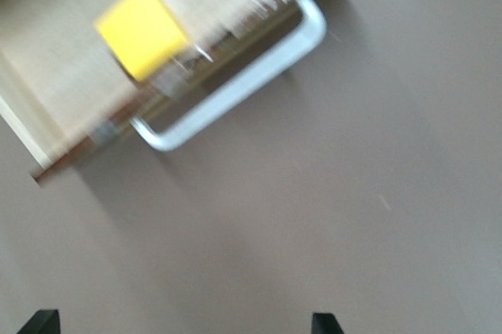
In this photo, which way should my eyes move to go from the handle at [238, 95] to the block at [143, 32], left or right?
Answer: left
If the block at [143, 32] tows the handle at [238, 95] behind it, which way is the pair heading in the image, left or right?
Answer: left
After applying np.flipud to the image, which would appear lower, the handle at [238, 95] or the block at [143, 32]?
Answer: the block
